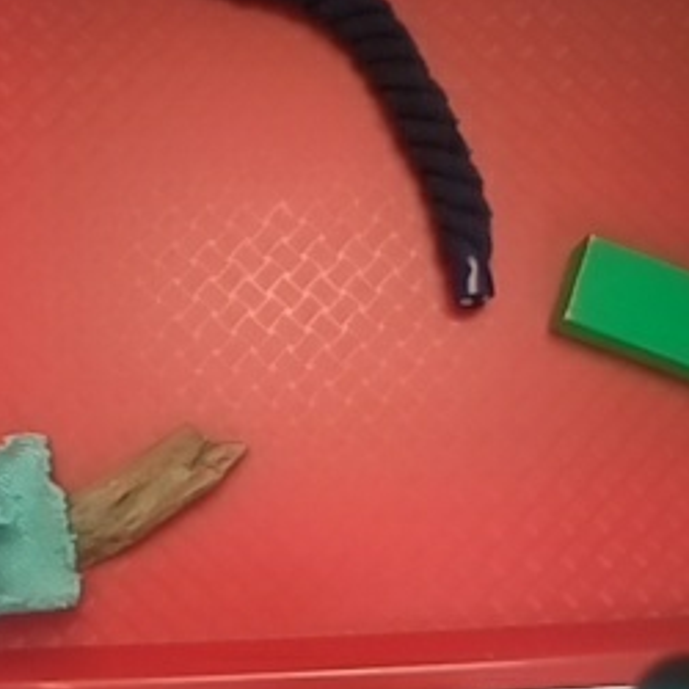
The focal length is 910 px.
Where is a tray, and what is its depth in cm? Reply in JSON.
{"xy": [12, 158], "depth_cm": 30.9}
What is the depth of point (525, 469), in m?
0.30
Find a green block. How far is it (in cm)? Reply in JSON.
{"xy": [662, 310], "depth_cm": 30.0}
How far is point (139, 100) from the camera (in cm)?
31.1
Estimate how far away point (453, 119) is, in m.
0.31
